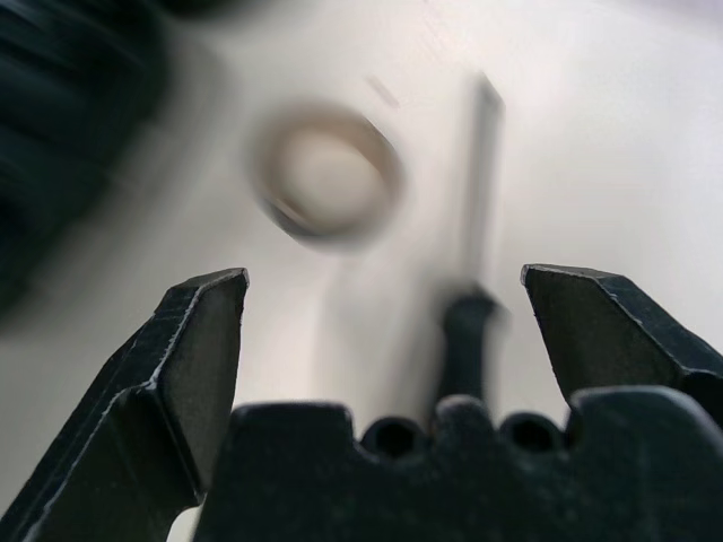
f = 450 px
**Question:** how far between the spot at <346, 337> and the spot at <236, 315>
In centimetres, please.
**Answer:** The distance is about 6.6 centimetres.

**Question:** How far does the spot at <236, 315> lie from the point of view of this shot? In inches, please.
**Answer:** It's roughly 3.9 inches from the lens.

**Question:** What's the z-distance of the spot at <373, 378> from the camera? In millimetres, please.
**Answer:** It's roughly 158 millimetres from the lens.

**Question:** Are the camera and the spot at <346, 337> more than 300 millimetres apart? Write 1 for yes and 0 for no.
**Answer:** 0

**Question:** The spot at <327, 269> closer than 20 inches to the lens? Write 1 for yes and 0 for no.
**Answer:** 1

